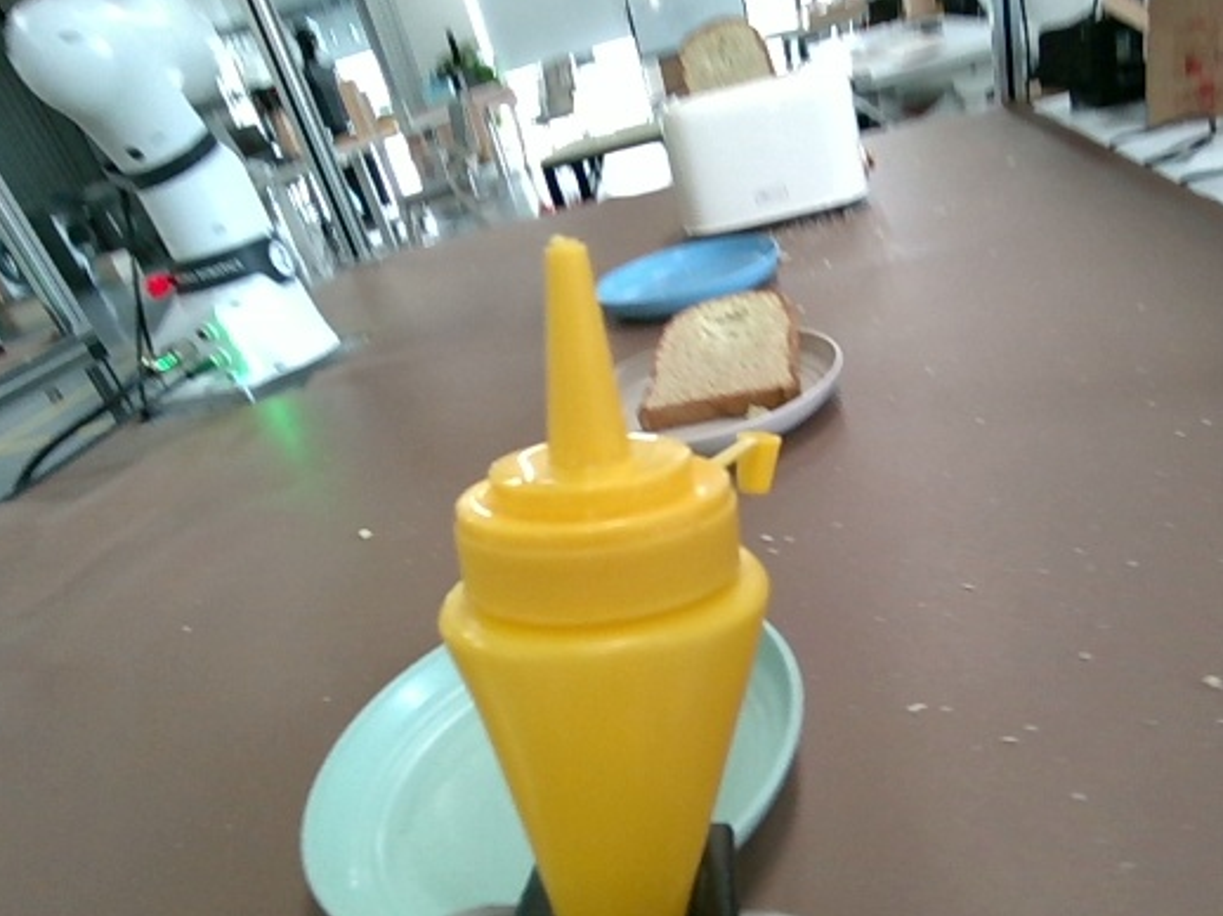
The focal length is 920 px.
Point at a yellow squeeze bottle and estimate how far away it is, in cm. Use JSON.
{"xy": [603, 610], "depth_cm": 10.2}
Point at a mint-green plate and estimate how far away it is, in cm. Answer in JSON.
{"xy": [414, 841], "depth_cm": 35.5}
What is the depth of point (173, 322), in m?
1.016
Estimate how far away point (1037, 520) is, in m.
0.452
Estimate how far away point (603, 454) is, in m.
0.105
